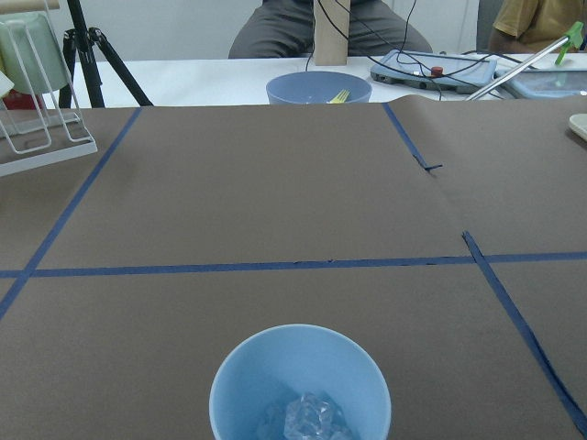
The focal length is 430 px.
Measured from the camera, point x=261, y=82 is 111.7 cm away.
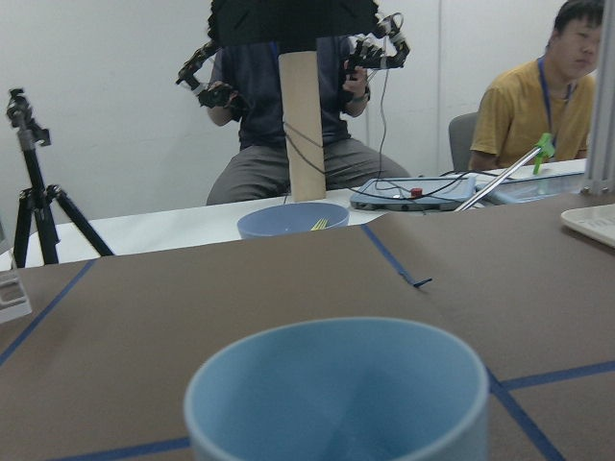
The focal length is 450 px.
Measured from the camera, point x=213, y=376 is 17.3 cm away.
